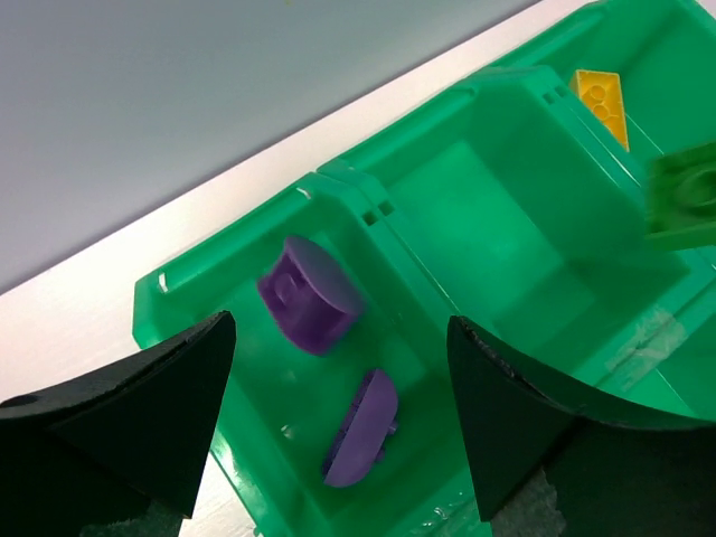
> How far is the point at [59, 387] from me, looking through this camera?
3.3 in or so.
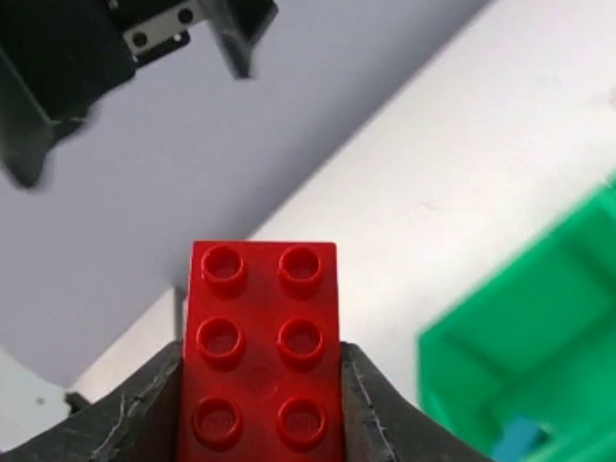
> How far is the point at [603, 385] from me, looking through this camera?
15.1 in or so.
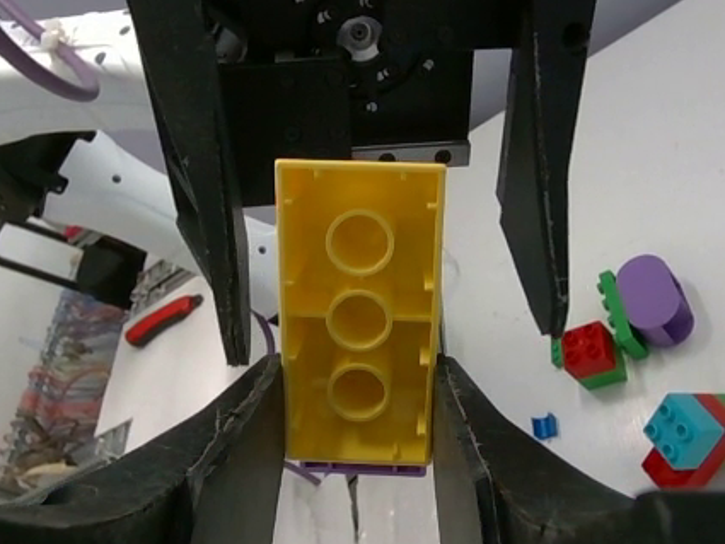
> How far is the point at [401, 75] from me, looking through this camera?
8.5 in or so.
